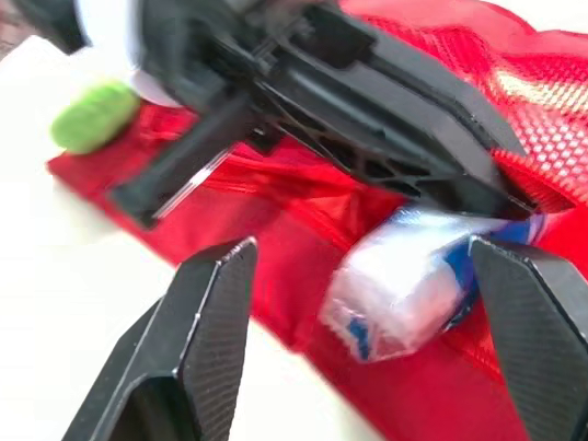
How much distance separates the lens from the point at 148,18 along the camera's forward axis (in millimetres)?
114

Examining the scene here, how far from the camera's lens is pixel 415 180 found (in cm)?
10.1

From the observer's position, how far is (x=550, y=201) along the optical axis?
97 millimetres

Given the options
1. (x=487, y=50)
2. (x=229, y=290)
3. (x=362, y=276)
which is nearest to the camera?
(x=229, y=290)

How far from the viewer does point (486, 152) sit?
9.7 cm

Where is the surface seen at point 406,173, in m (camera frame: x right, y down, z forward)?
(0.027, -0.011, 0.101)

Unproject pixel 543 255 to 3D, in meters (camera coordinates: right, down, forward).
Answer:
(0.047, 0.007, 0.077)

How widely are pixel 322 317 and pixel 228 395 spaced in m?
0.06

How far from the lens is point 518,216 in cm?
10.0

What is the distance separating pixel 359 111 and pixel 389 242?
35 mm

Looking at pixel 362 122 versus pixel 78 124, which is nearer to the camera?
pixel 362 122

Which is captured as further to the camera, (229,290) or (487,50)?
(487,50)

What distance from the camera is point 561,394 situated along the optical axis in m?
0.06

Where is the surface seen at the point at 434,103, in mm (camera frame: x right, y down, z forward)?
(34, -29, 102)

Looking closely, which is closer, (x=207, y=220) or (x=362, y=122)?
(x=362, y=122)

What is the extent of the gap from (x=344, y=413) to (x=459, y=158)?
0.08 meters

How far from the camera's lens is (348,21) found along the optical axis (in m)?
0.11

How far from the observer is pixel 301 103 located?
4.15 inches

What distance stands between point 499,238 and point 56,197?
8.56 inches

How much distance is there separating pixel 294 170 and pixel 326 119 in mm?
70

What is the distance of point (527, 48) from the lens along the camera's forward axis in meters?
0.17

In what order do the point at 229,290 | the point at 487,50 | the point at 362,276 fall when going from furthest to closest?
1. the point at 487,50
2. the point at 362,276
3. the point at 229,290

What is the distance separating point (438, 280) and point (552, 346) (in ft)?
0.14
